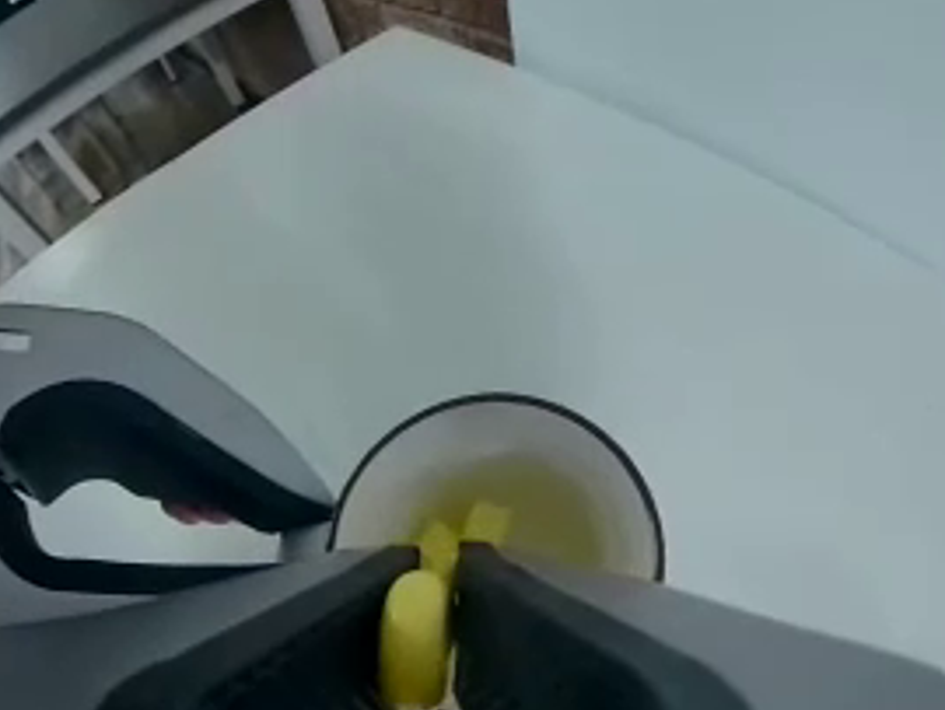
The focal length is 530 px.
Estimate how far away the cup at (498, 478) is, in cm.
13.2
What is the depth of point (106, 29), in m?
0.796
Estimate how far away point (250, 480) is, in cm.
13.4
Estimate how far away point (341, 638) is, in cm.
8.4
